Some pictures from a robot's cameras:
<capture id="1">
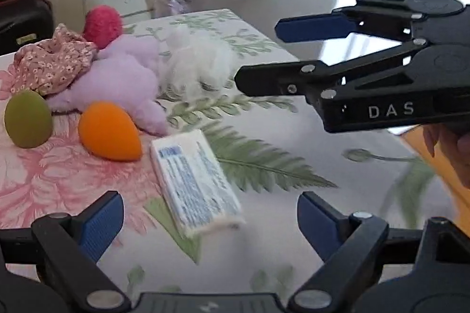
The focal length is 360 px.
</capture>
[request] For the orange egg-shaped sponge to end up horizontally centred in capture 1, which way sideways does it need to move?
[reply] right
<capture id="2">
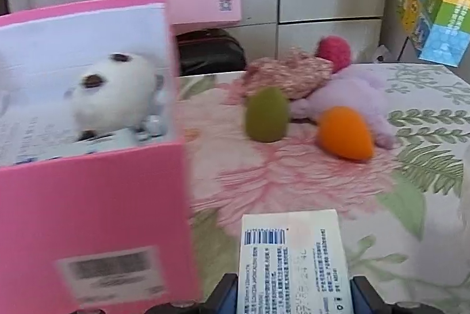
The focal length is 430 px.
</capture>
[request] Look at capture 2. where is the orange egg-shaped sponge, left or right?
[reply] right
